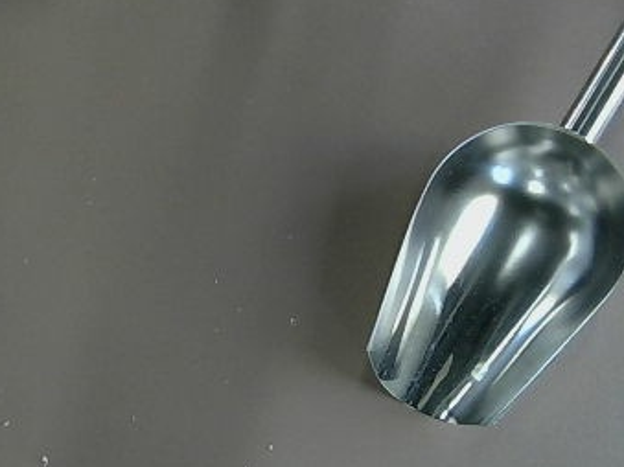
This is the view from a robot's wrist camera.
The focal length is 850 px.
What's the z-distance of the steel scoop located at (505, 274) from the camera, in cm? About 40.8 cm.
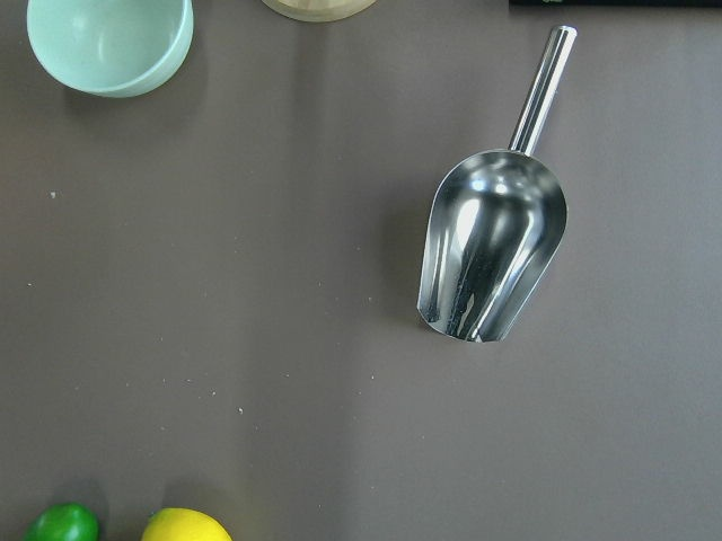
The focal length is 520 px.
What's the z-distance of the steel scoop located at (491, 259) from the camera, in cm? About 40.2 cm.
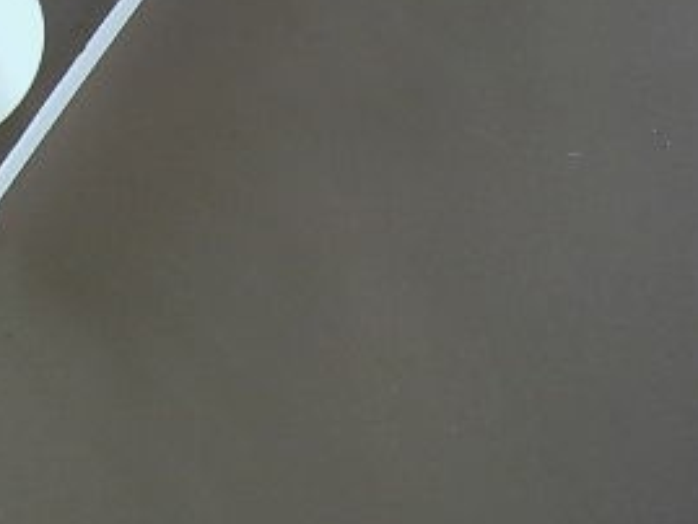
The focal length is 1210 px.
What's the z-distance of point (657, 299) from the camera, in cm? About 43.5 cm.
